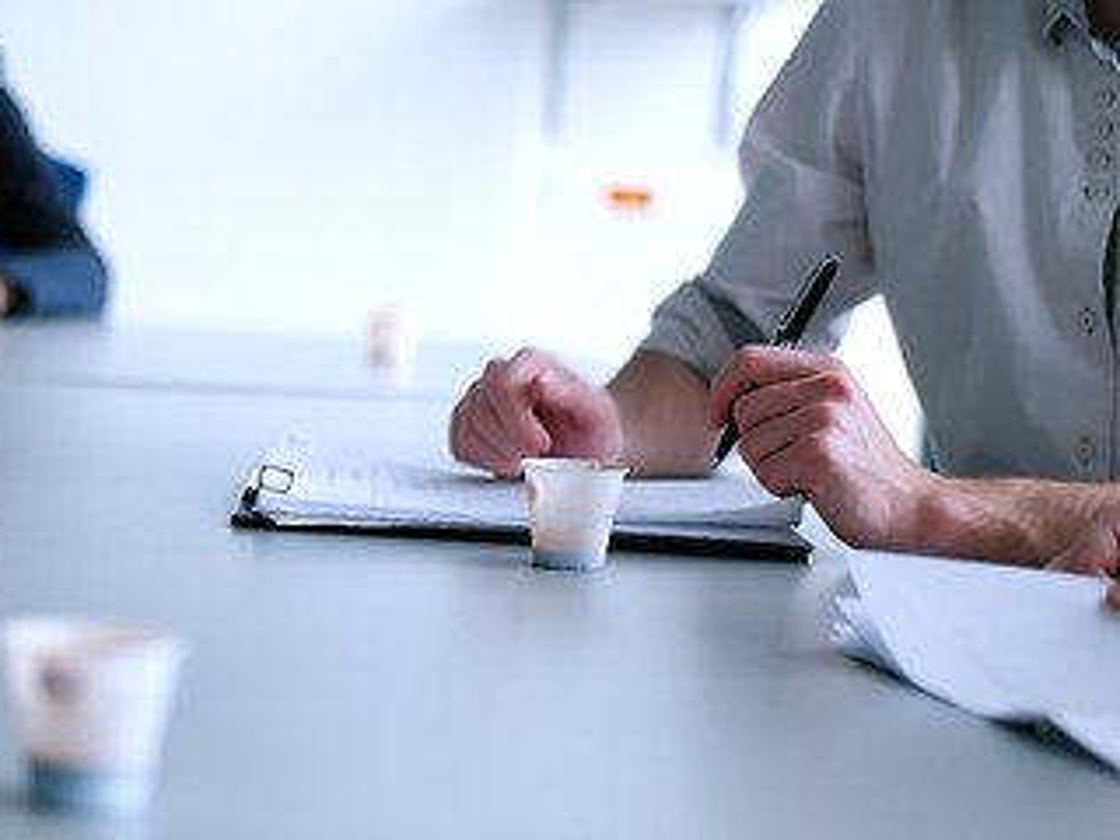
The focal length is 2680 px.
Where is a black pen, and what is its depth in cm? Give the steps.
Position in the image: (789, 334)
Edge pixels: (712, 467), (834, 257)
Size in pixels = √((834 − 712)² + (467 − 257)²) = 243 px
Actual size ≈ 14.6 cm
Distance from the camera = focal length × actual size / size in pixels = 2680 × 14.6 / 243 = 161.0 cm
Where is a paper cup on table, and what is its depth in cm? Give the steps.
Position in the image: (92, 708)
Edge pixels: (75, 621), (110, 810)
Size in pixels = √((110 − 75)² + (810 − 621)²) = 192 px
Actual size ≈ 6.5 cm
Distance from the camera = focal length × actual size / size in pixels = 2680 × 6.5 / 192 = 90.7 cm
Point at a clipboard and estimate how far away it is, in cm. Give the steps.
Position in the image: (498, 523)
Edge pixels: (239, 495), (806, 544)
Size in pixels = √((806 − 239)² + (544 − 495)²) = 569 px
Actual size ≈ 30.4 cm
Distance from the camera = focal length × actual size / size in pixels = 2680 × 30.4 / 569 = 143.2 cm
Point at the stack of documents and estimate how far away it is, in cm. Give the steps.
Position in the image: (505, 505)
Edge pixels: (246, 491), (792, 526)
Size in pixels = √((792 − 246)² + (526 − 491)²) = 547 px
Actual size ≈ 29.9 cm
Distance from the camera = focal length × actual size / size in pixels = 2680 × 29.9 / 547 = 146.5 cm
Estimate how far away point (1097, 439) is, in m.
1.713
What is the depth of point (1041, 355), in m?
1.734
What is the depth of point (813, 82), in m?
1.878
